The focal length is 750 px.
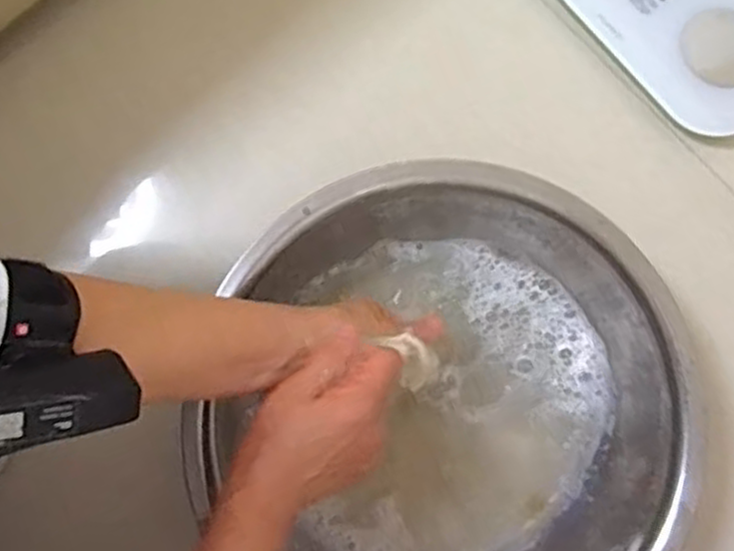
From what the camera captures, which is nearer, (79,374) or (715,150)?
(79,374)

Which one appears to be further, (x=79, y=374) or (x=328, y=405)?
(x=328, y=405)

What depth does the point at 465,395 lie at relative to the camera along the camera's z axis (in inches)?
23.46

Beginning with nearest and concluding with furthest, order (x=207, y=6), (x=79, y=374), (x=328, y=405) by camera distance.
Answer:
1. (x=79, y=374)
2. (x=328, y=405)
3. (x=207, y=6)

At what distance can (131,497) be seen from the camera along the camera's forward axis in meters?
0.693

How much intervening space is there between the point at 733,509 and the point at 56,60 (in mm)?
669

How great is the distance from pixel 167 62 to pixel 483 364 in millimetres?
374

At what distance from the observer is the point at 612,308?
1.875 feet

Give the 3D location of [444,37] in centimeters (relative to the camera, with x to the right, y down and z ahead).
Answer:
(6.8, -21.1, 64.2)

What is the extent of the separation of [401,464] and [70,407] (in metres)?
0.321

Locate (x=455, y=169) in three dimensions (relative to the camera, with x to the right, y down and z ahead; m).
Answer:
(0.063, -0.075, 0.520)

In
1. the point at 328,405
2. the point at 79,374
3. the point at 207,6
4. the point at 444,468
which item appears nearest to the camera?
the point at 79,374

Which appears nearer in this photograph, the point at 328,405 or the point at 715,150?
the point at 328,405

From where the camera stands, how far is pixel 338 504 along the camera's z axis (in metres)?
0.590

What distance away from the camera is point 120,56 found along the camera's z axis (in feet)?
2.129

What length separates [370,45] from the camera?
25.53 inches

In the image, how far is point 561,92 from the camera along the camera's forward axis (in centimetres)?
62.8

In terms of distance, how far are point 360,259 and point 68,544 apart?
357 millimetres

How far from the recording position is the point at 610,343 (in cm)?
57.3

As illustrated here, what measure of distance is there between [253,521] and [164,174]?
344 mm

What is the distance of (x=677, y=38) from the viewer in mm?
607

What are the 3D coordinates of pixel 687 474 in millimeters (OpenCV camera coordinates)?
(211, 130, 492)

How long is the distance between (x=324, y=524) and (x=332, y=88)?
35.9cm
